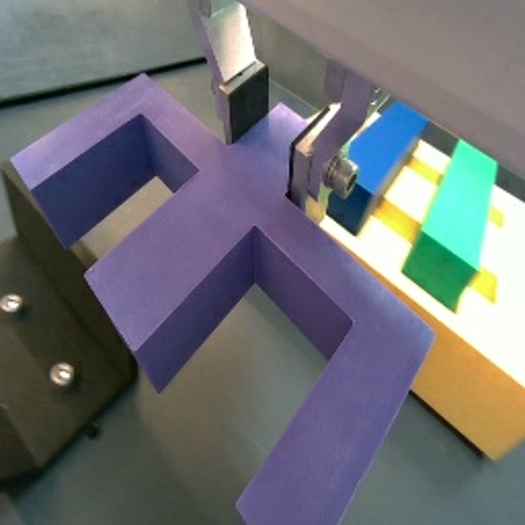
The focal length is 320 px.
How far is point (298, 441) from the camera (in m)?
0.084
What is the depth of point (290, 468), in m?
0.081
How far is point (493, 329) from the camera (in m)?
0.203
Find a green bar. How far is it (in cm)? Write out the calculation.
Position in the image: (446, 255)
Edge pixels: (429, 213), (483, 237)
Span in pixels = sqrt((483 - 429)^2 + (237 - 213)^2) = 59 px
True span ≈ 3.7 cm
Depth = focal length * true span / span in pixels = 320 * 3.7 / 59 = 20.1 cm
